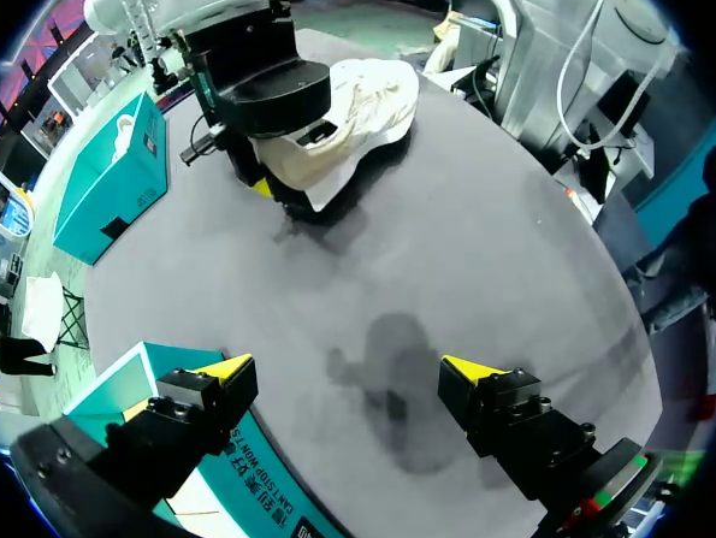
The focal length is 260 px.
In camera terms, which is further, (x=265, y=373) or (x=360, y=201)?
(x=360, y=201)

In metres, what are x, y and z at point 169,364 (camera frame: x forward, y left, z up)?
(0.179, 0.178, -0.090)

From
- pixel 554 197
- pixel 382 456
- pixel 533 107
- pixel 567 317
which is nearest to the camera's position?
pixel 382 456

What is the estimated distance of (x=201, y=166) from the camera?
0.404 m

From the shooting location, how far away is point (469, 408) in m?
0.075

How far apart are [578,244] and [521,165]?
0.567ft

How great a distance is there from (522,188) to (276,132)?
39.2 cm

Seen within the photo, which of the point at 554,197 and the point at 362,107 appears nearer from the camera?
the point at 362,107

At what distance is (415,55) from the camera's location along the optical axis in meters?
1.468

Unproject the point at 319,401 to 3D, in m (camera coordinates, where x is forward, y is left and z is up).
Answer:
(0.268, 0.045, -0.155)

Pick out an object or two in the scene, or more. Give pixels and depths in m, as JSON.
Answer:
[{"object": "shoe", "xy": [368, 101], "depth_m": 0.252}]

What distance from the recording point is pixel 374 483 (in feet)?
0.750

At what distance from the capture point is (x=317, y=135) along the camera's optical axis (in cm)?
24.5

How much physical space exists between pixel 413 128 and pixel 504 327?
1.165ft

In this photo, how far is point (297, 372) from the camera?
0.281 meters

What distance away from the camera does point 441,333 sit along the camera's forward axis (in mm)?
286

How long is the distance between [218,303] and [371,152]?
1.065 feet

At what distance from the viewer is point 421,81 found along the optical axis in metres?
0.450
